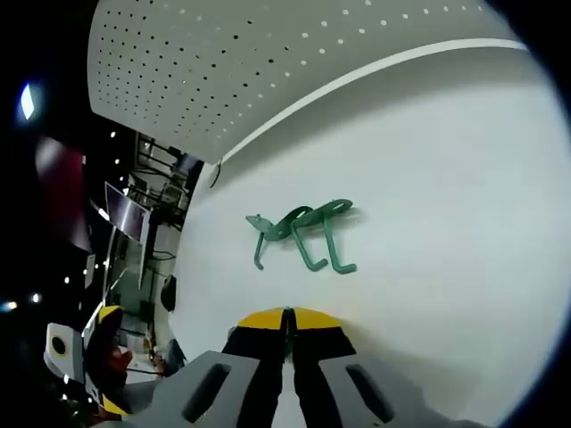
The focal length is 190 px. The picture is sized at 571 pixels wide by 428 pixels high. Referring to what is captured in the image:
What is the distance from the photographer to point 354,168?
12.9 cm

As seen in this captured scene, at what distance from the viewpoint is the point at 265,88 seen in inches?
7.65

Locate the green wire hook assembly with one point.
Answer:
[309, 218]

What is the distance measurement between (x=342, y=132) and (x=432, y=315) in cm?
15.3

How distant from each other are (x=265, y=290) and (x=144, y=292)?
680.4 cm

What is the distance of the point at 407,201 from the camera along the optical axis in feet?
0.306

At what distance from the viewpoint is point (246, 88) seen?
0.196 meters

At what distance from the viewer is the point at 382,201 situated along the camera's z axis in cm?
10.6

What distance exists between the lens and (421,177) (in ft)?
0.293

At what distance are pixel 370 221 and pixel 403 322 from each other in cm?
6.3

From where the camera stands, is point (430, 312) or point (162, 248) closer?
point (430, 312)

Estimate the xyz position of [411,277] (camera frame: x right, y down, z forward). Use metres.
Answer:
(0.063, 0.030, 0.079)

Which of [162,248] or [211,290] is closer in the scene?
[211,290]

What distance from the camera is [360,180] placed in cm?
12.2

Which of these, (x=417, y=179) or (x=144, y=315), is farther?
(x=144, y=315)

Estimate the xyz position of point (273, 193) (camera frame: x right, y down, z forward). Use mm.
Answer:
(-16, -29, 196)

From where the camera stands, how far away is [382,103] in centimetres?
12.4

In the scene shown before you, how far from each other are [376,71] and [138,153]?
6.679m
